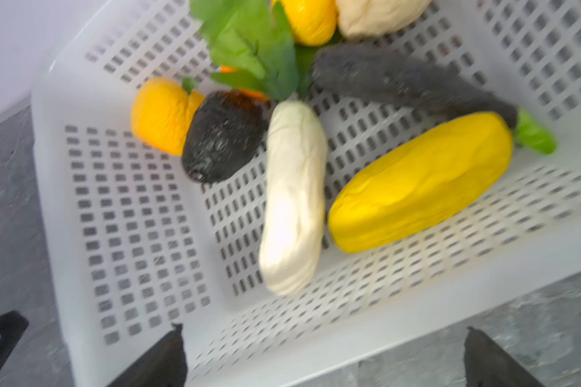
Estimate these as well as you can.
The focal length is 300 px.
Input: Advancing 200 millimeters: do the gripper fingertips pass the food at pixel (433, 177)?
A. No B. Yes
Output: B
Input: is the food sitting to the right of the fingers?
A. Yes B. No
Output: A
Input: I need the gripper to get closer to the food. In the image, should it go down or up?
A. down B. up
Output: B
